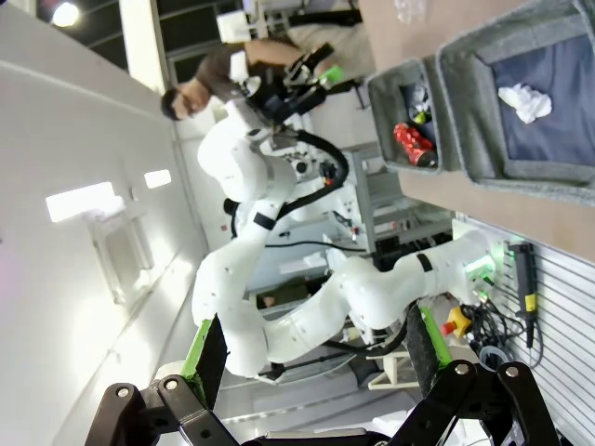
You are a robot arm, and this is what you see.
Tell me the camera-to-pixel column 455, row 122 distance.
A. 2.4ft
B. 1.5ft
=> B.
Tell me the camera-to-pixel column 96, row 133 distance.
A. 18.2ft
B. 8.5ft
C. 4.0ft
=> B.
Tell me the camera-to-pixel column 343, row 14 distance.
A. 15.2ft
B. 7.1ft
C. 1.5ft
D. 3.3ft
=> B.
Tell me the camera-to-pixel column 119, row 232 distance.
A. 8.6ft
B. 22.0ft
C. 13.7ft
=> A.
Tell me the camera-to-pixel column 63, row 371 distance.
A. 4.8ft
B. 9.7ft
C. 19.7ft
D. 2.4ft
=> A.
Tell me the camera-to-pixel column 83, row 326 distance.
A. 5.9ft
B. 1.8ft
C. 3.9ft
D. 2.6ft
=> A.
